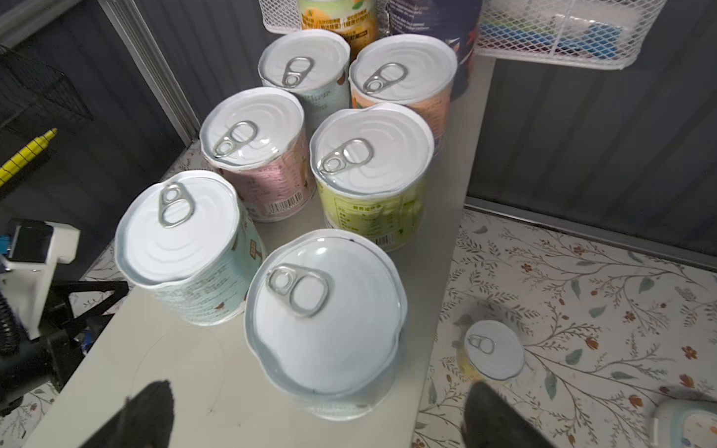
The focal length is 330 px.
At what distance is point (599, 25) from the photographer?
30.7cm

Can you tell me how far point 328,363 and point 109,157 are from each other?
0.793 metres

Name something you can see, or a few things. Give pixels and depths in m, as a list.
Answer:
- pale white-lidded can (324, 323): 0.150 m

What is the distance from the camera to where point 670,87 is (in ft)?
1.456

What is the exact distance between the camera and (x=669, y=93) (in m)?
0.448

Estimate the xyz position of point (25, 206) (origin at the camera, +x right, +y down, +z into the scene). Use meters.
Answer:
(-0.621, -0.030, 0.546)

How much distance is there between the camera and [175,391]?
0.635 feet

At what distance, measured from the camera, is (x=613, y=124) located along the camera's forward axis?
1.643 ft

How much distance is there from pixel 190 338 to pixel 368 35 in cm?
27.7

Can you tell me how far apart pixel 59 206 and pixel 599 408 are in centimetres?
96.7

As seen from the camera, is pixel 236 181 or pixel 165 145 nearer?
pixel 236 181

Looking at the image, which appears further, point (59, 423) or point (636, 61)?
point (636, 61)

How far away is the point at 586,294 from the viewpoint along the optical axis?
0.576 m

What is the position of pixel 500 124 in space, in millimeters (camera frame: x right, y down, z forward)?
(223, -150, 560)

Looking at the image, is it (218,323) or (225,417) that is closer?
(225,417)

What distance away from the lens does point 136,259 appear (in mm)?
174

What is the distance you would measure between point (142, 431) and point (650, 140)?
2.084 ft

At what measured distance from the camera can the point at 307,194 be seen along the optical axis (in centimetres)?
25.3
